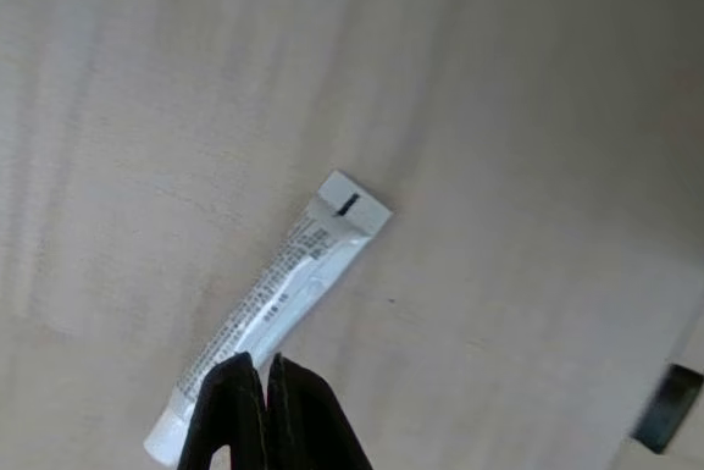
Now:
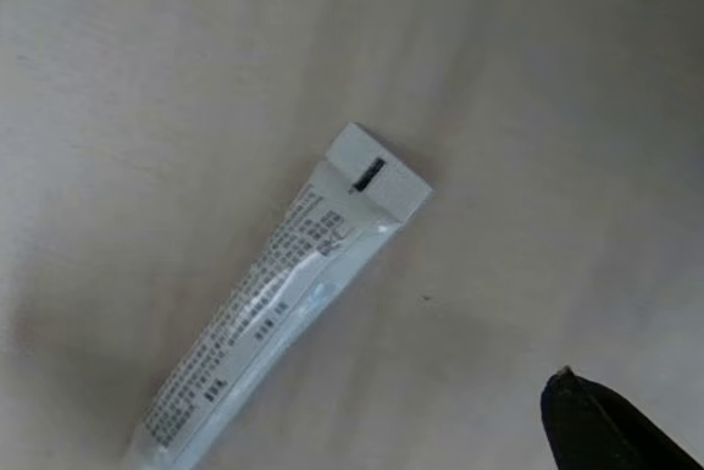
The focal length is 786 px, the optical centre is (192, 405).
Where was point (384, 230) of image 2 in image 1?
[358, 242]
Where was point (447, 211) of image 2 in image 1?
[405, 233]
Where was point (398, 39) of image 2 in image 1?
[368, 112]
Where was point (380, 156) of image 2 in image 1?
[356, 192]
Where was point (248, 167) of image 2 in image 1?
[261, 199]
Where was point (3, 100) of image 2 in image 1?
[87, 148]
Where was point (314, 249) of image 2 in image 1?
[307, 255]
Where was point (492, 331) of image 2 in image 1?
[441, 326]
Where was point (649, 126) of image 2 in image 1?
[547, 176]
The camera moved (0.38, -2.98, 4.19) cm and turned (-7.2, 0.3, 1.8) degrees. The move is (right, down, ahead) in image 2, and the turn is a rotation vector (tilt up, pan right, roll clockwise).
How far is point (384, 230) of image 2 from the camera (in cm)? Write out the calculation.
Same point in image 1: (358, 242)
Lens distortion: small
Without the rotation = (358, 242) rotated by (7.2, -0.3, -1.8) degrees = (353, 131)
Disparity in y = 131 − 230 = -99 px
Pixels from centre = 131 − 405 = -274 px
Depth = (focal length × move down − pixels from centre × move ahead) / disparity = (786 × (-2.98) − (-274) × 4.19) / (-99) = (-2342.28 − (-1148.06)) / (-99) = -1194.22 / (-99) = 12.1 cm
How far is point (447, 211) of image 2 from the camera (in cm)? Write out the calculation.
Same point in image 1: (405, 233)
Lens distortion: small
Without the rotation = (405, 233) rotated by (7.2, -0.3, -1.8) degrees = (401, 119)
Disparity in y = 119 − 211 = -92 px
Pixels from centre = 119 − 405 = -286 px
Depth = (focal length × move down − pixels from centre × move ahead) / disparity = (786 × (-2.98) − (-286) × 4.19) / (-92) = (-2342.28 − (-1198.34)) / (-92) = -1143.94 / (-92) = 12.4 cm
